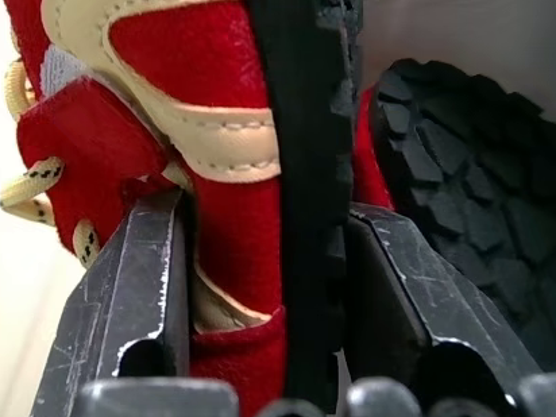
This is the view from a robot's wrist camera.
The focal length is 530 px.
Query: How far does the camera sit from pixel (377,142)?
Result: Estimated at 129 millimeters.
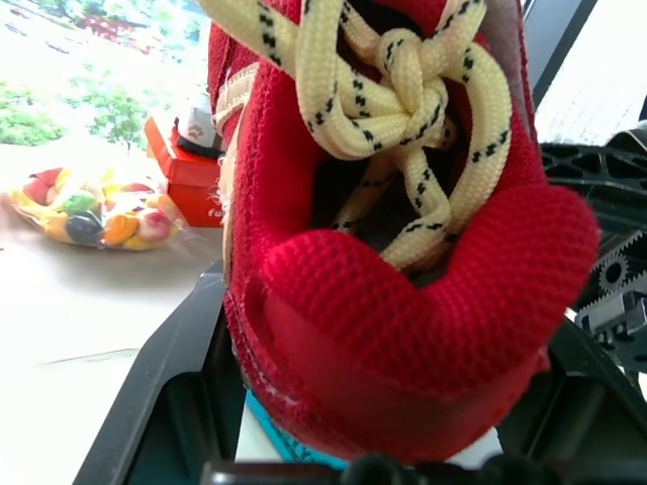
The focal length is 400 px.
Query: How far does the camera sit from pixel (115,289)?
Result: Estimated at 314 millimeters.
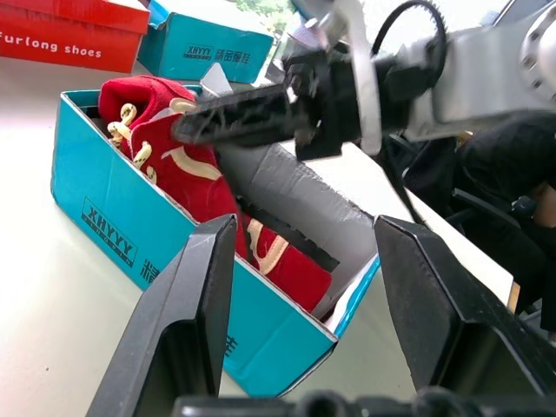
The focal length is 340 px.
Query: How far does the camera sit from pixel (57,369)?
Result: Estimated at 168 millimeters.
